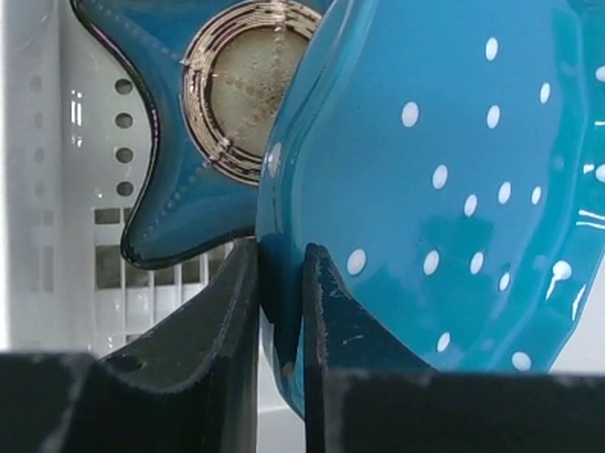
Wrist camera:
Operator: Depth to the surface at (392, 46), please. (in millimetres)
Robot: The depth is 159 mm.
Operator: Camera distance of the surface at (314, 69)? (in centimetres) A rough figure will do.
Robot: It's roughly 13 cm from the lens.
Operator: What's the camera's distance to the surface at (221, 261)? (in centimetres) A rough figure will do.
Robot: It's about 34 cm away.
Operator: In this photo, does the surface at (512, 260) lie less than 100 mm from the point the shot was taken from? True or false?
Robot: false
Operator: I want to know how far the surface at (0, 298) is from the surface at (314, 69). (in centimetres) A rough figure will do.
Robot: It comes to 13 cm.
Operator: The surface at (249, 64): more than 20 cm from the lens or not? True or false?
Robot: true
